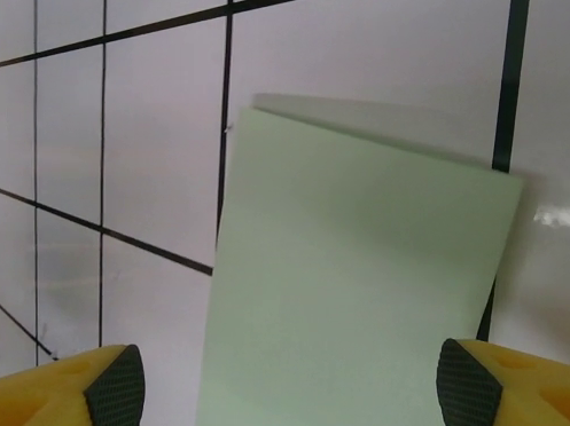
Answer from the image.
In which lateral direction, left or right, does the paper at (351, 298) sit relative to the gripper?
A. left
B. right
B
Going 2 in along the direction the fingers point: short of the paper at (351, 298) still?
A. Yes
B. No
B
